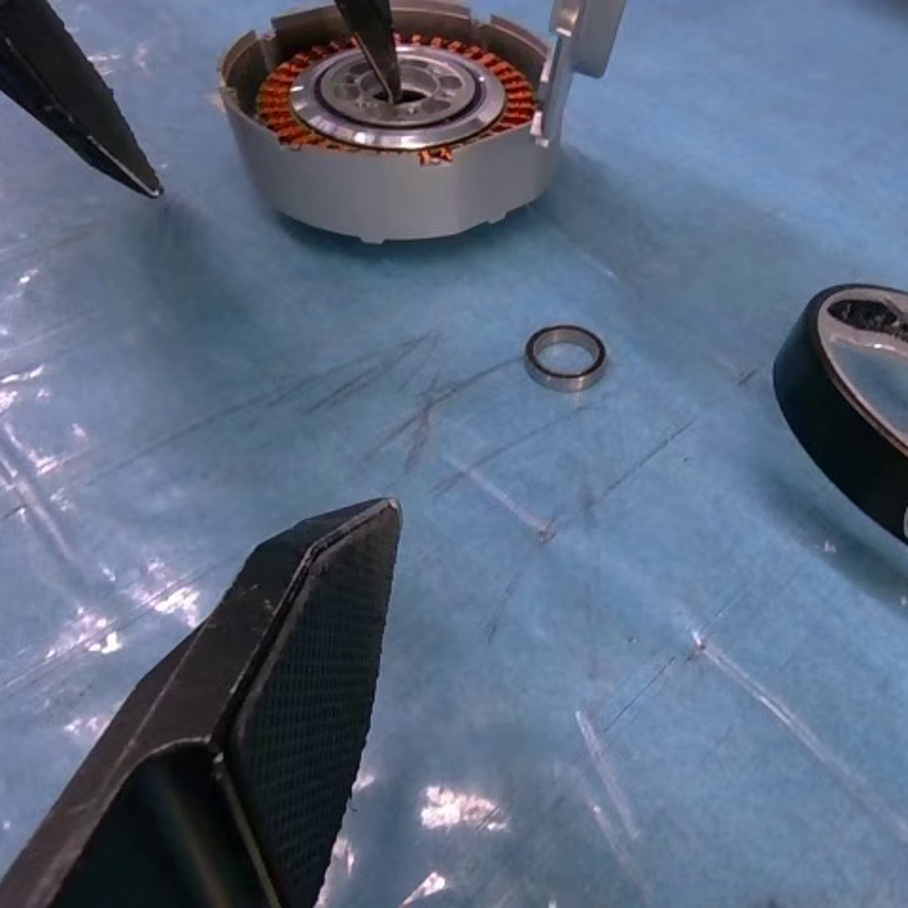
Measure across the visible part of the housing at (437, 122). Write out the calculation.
Physical span ≈ 8.7 cm
Endpoints: (229, 122), (562, 122)
Span in pixels = 562 − 229 = 333 px
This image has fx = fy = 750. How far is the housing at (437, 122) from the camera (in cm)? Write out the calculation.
Depth = focal length × physical span / span in pixels = 750 × 8.7 / 333 = 19.6 cm
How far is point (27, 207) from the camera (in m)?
0.211
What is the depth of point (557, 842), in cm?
12.4
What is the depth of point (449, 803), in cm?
12.6
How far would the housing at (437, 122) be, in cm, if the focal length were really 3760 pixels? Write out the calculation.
Depth = focal length × physical span / span in pixels = 3760 × 8.7 / 333 = 98.2 cm
